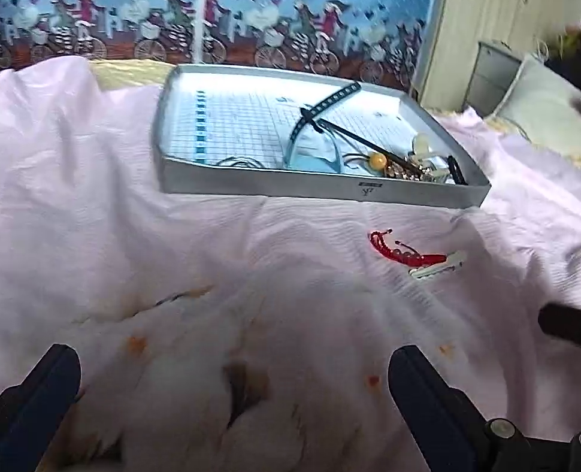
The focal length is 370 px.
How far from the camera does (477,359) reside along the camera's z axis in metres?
0.185

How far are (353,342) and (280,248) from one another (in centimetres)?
10.7

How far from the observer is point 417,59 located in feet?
3.919

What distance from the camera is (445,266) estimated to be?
0.281 m

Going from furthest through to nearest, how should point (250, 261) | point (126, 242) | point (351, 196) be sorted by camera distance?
1. point (351, 196)
2. point (250, 261)
3. point (126, 242)

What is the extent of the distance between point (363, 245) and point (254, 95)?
0.277 meters

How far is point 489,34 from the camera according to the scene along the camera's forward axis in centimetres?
114.0

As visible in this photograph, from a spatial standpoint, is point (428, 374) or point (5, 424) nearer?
point (5, 424)

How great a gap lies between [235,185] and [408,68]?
116.5cm

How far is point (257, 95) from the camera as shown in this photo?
465 mm

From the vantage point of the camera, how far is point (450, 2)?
1.058 m

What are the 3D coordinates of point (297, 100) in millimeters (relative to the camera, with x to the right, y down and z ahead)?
(13, -183, 478)

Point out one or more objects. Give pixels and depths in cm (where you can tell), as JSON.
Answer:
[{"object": "white hair clip", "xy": [438, 266], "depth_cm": 27.9}, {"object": "red string bracelet", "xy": [392, 253]}, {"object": "grey tray", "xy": [289, 186], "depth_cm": 31.3}]

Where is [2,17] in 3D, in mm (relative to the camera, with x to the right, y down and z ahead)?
(-868, -712, 732)

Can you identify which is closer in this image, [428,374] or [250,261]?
[428,374]

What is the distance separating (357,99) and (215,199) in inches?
13.07

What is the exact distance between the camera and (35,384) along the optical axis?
0.068 meters

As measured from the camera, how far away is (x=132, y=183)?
0.279 meters
